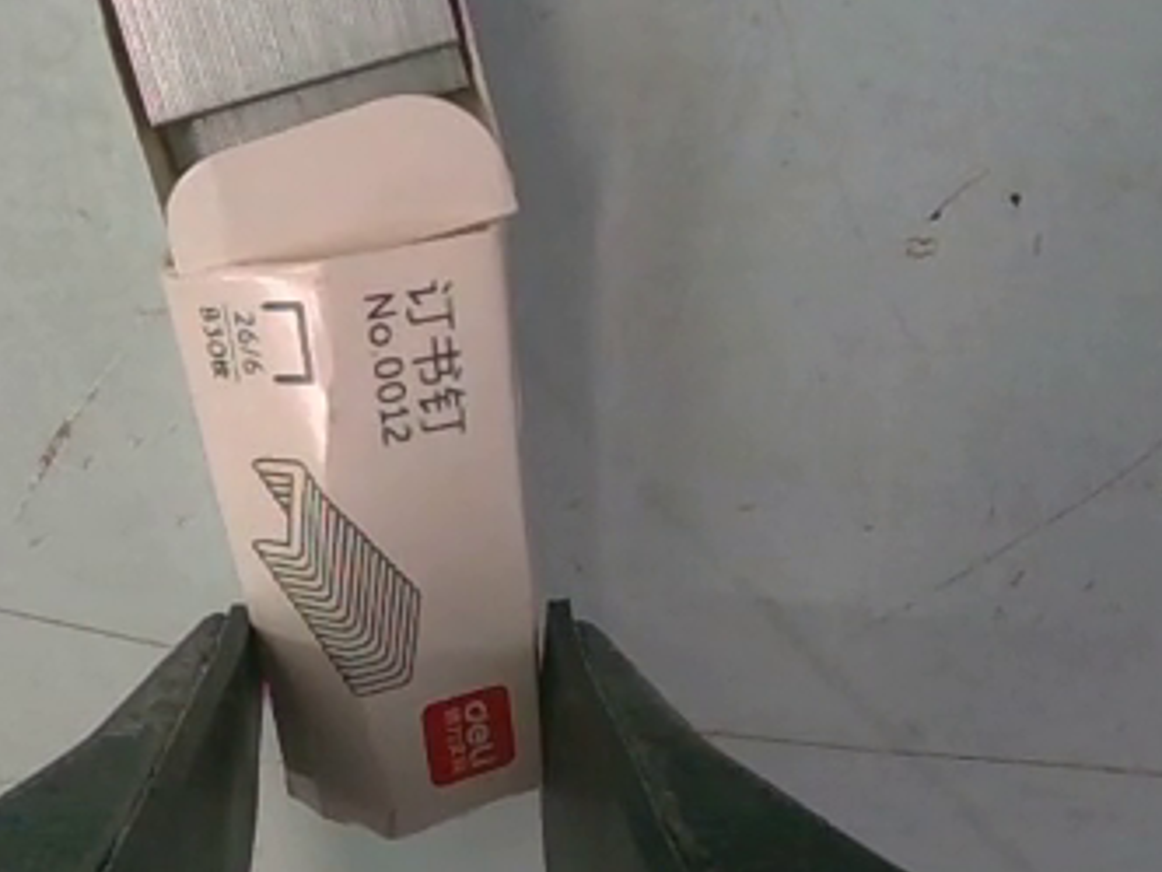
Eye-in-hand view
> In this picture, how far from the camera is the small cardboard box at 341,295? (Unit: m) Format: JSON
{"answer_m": 0.121}
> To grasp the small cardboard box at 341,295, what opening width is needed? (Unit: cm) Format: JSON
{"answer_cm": 2.6}
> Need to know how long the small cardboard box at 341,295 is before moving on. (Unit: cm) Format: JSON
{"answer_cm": 6.4}
